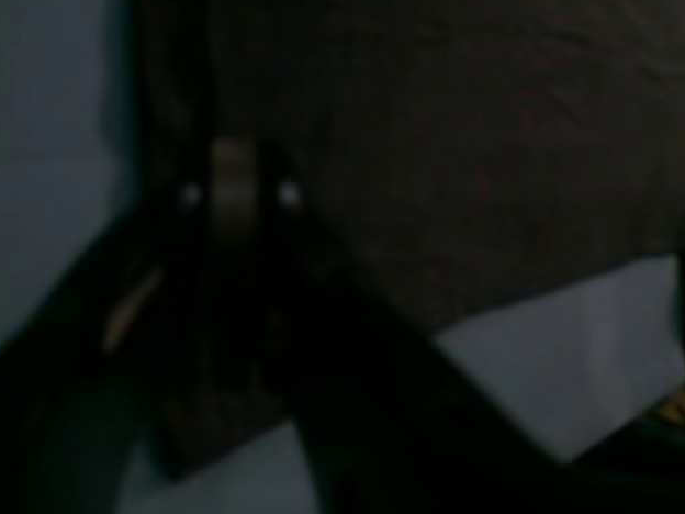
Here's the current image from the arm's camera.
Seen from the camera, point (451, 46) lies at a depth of 10.5 inches.
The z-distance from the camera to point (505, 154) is 12.0 inches.
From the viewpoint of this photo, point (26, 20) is 5.3 inches away.
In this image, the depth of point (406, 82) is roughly 9.7 inches.
